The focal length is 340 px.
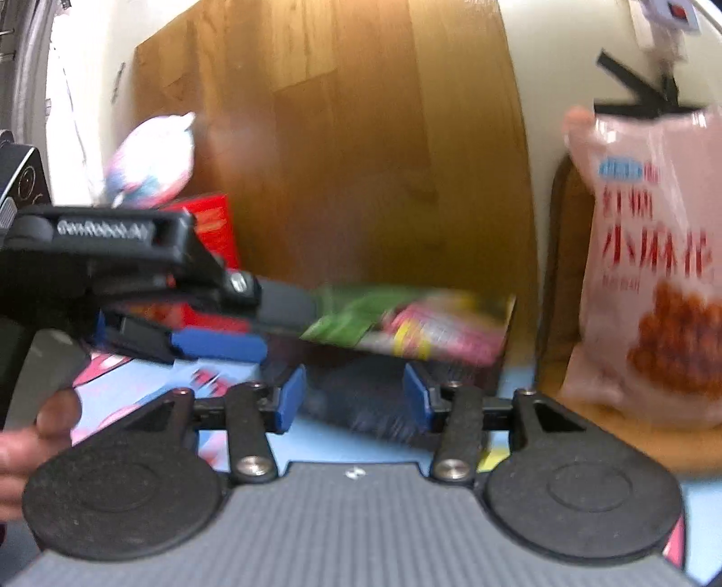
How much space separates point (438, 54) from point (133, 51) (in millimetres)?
652

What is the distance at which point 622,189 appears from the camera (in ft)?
0.579

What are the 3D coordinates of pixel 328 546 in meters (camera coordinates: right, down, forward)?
(-0.004, 0.037, 0.038)

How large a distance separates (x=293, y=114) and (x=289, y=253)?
175 millimetres

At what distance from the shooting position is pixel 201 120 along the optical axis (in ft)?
1.401

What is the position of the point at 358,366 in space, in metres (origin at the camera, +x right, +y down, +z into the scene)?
(0.003, 0.050, 0.220)

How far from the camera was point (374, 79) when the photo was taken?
0.927 ft

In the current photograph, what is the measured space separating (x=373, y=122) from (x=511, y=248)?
0.180m

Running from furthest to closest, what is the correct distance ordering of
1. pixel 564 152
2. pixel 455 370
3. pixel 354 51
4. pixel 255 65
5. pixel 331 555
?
pixel 255 65
pixel 354 51
pixel 564 152
pixel 455 370
pixel 331 555

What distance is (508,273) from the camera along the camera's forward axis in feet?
0.998

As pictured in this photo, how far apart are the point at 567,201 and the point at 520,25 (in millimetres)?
176

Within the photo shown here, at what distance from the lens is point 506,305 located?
27.1 centimetres

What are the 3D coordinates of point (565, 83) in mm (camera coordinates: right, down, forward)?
(193, -189, 217)

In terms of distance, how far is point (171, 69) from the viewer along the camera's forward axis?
41.7 cm

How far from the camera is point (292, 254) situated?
42.2 cm

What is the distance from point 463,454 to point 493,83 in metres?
0.287

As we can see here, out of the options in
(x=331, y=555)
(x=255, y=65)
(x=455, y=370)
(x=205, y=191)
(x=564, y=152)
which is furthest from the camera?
(x=205, y=191)

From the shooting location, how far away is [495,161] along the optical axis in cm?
25.9

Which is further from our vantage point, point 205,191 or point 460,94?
point 205,191

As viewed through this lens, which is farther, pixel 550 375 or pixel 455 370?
pixel 550 375

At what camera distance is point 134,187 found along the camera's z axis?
1.175 feet

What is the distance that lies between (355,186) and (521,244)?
0.178m
